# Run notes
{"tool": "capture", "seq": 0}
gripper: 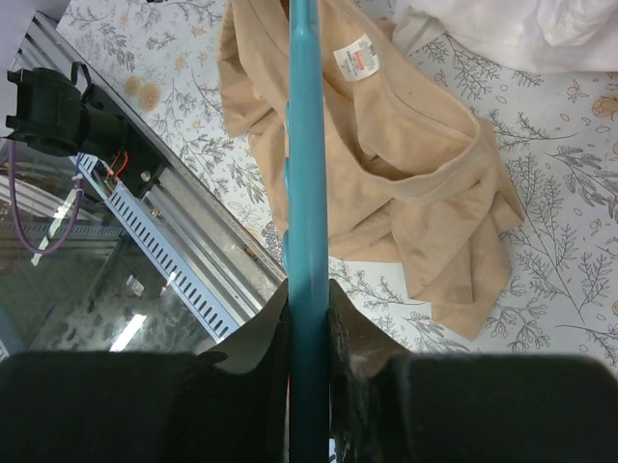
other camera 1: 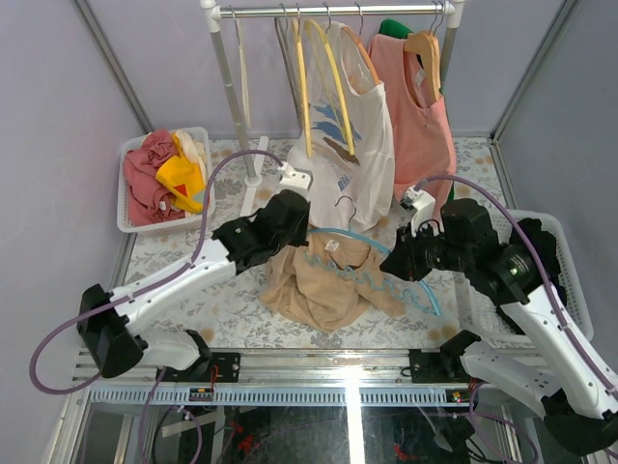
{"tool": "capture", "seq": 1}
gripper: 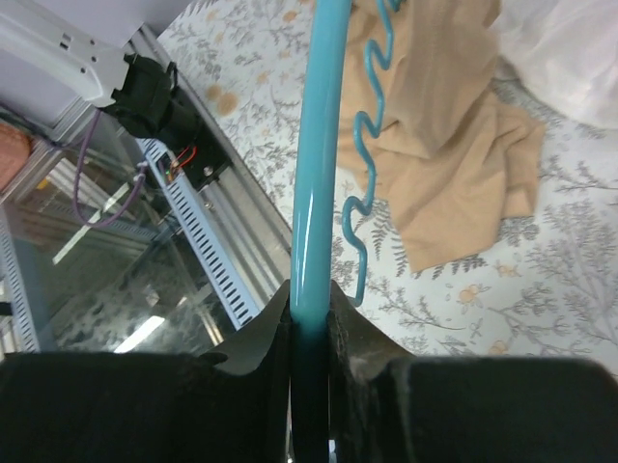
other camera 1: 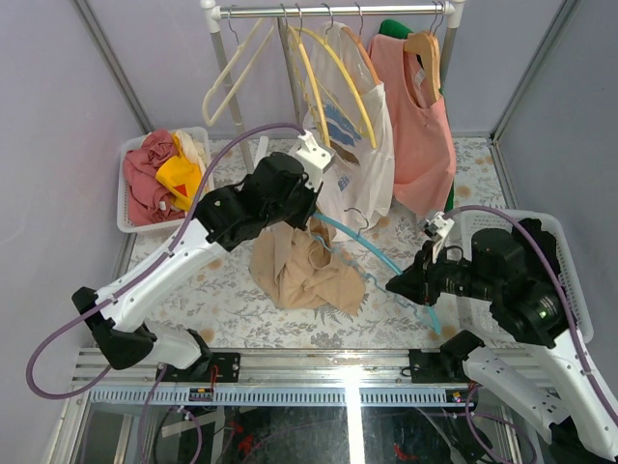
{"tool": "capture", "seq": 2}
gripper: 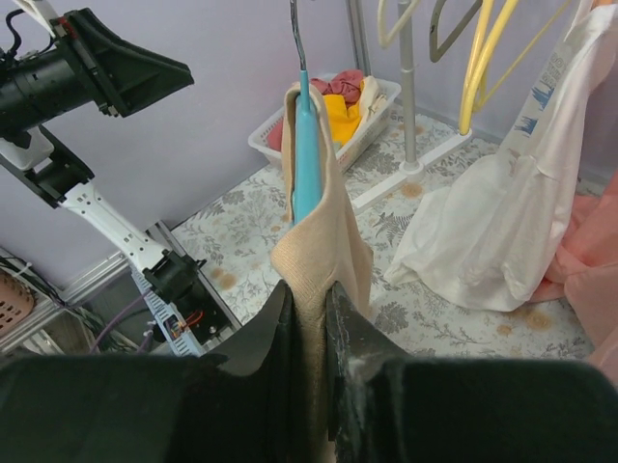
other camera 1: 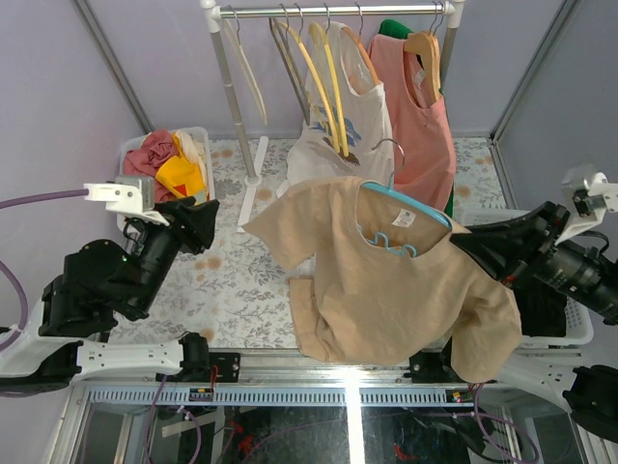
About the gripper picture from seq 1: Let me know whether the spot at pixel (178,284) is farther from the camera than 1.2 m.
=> No
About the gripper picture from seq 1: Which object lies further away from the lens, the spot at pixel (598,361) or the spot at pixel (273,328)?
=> The spot at pixel (598,361) is more distant.
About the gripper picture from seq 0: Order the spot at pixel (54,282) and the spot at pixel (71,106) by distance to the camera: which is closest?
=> The nearer one is the spot at pixel (71,106).
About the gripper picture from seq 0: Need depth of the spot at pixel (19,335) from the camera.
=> Close to 0.635 m.
